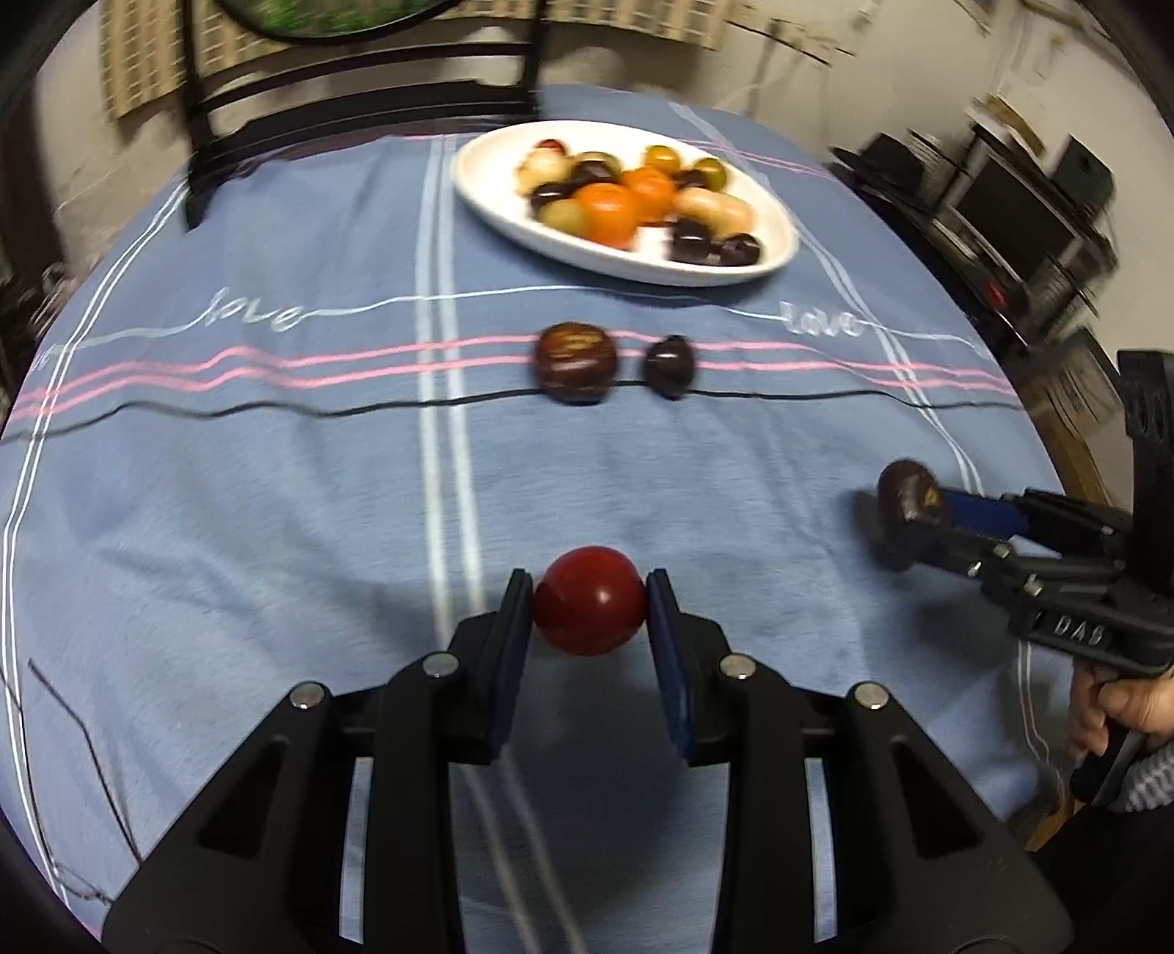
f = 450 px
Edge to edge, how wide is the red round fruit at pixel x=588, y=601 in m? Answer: 0.030 m.
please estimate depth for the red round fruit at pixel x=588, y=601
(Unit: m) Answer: 0.111 m.
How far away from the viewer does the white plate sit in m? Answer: 0.278 m.
